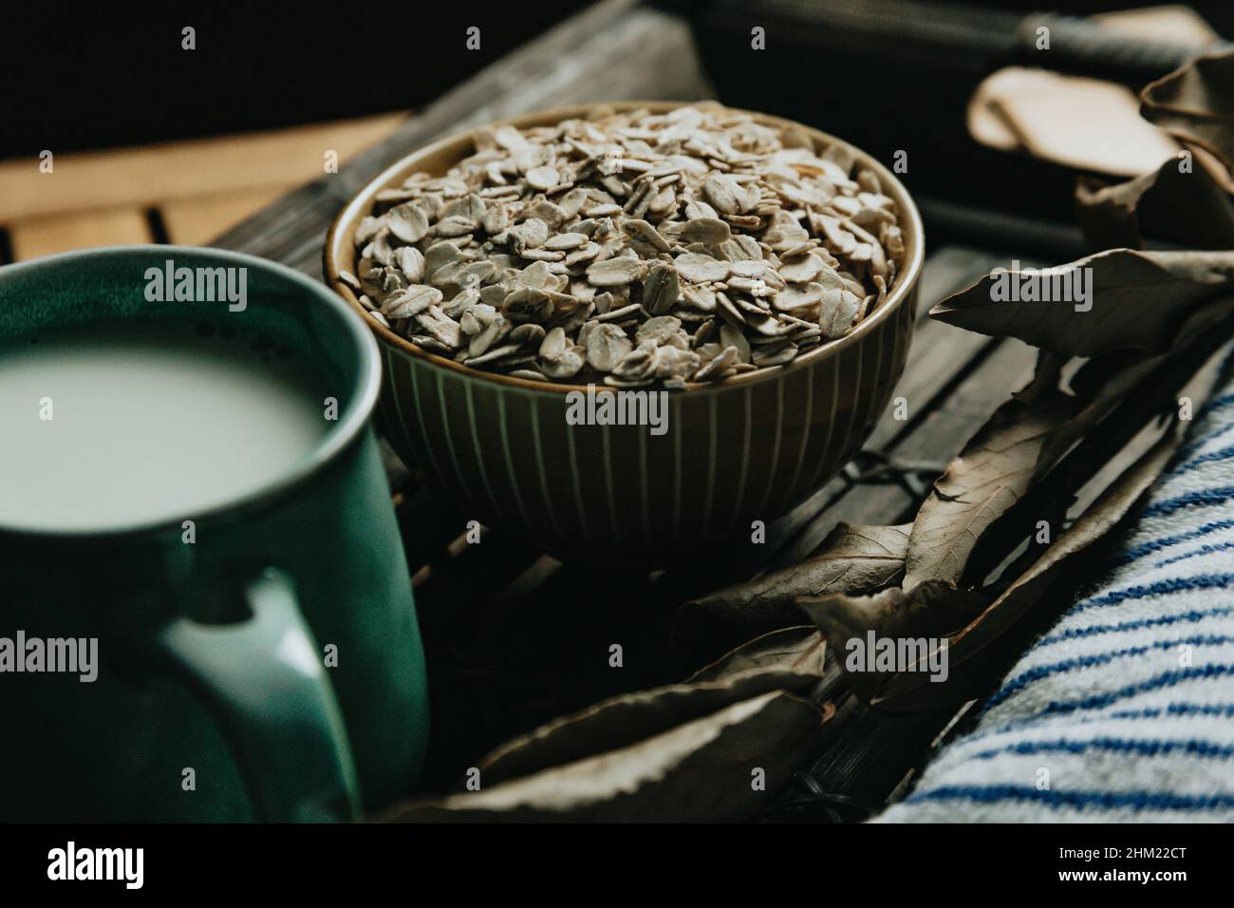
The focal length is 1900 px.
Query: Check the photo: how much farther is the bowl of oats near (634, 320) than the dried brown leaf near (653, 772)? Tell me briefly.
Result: 5 centimeters farther.
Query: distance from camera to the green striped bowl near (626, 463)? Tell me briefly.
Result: Close to 41 centimeters.
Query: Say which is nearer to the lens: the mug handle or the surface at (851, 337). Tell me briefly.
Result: Closer: the mug handle
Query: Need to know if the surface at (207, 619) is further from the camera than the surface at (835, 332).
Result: Nope
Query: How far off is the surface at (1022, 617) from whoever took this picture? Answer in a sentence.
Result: The camera is 41 centimeters from the surface at (1022, 617).
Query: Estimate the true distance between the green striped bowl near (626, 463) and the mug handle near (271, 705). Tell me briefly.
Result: About 11 centimeters.
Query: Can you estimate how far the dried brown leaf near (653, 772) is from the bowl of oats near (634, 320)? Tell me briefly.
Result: approx 10 centimeters
